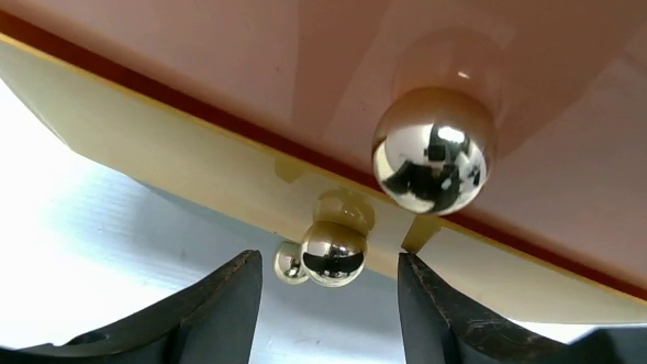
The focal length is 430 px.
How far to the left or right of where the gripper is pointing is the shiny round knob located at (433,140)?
right: 0.8 inches
